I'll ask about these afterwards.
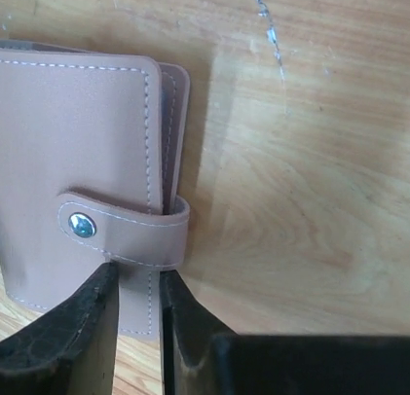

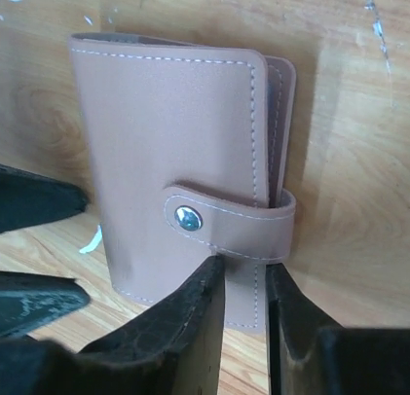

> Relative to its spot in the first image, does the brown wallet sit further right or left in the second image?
right
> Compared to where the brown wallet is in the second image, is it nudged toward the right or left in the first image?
left
